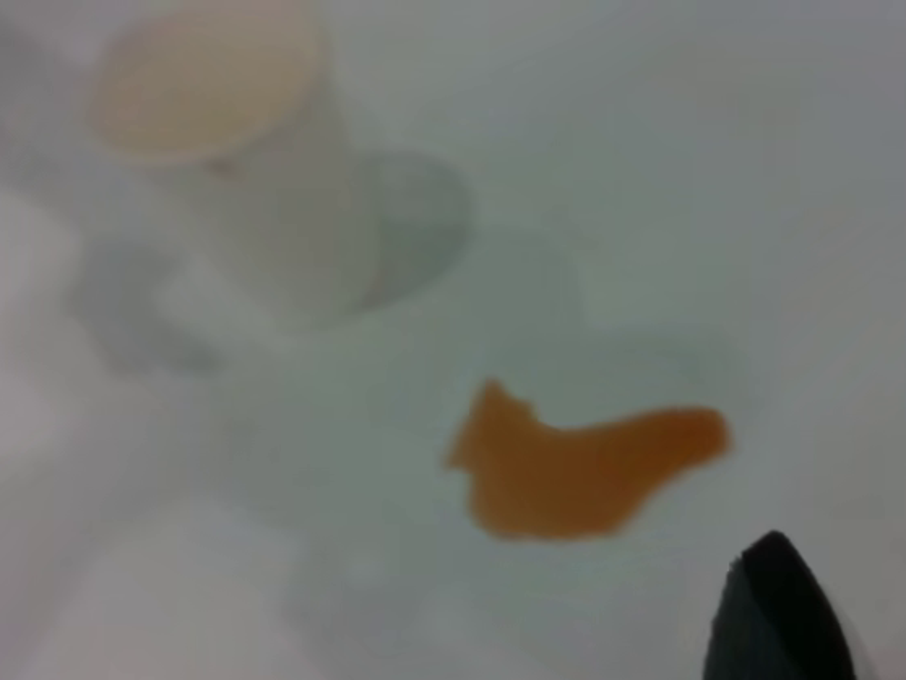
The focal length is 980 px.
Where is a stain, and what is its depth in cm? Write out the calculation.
Pixel: (546, 482)
Opposite edges: (451, 453), (670, 481)
Size in pixels = √((670 − 451)² + (481 − 453)²) = 221 px
True size ≈ 6.3 cm
Depth = focal length × true size ÷ size in pixels = 980 × 6.3 ÷ 221 = 27.9 cm
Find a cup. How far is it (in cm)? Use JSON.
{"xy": [211, 101], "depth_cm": 29.6}
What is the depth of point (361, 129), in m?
0.37
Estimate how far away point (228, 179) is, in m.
0.26
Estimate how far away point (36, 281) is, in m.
0.36
